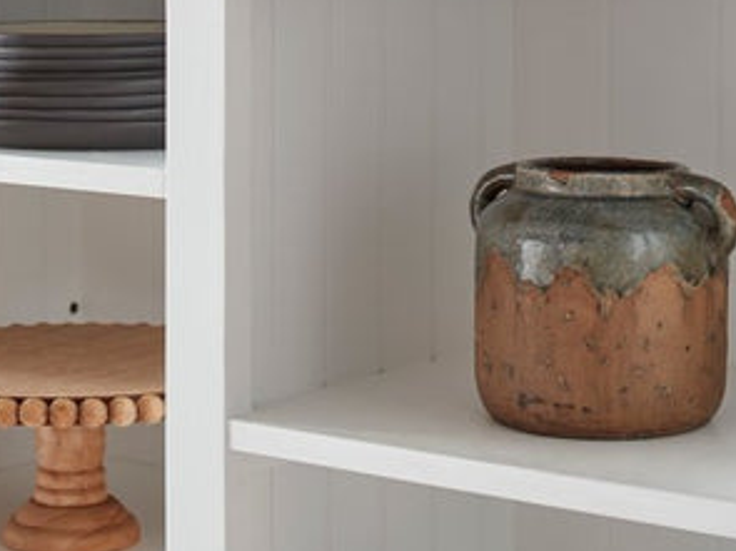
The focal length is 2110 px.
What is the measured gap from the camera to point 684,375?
1261 mm

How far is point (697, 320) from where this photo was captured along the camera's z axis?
1.26m

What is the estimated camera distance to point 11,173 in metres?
1.44

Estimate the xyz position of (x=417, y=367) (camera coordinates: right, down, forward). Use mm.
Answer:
(35, 65, 1494)

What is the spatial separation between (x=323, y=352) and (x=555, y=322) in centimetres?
22

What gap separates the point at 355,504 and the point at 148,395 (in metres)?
0.17

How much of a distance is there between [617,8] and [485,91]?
118 mm

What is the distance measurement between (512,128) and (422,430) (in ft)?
1.23

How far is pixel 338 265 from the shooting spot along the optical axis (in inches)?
55.9

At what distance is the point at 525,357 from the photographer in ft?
4.17

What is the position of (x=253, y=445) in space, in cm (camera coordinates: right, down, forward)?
(-7, 11, 133)

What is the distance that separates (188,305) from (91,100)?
0.20m

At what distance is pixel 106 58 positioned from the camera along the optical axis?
4.80 ft

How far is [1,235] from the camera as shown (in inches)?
71.1

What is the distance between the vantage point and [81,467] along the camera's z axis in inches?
63.9

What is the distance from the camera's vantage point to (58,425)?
4.85 ft

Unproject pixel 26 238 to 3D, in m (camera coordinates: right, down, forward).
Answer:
(-0.30, -0.03, 1.84)

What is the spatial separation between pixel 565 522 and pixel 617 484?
453mm

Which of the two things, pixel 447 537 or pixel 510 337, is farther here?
pixel 447 537
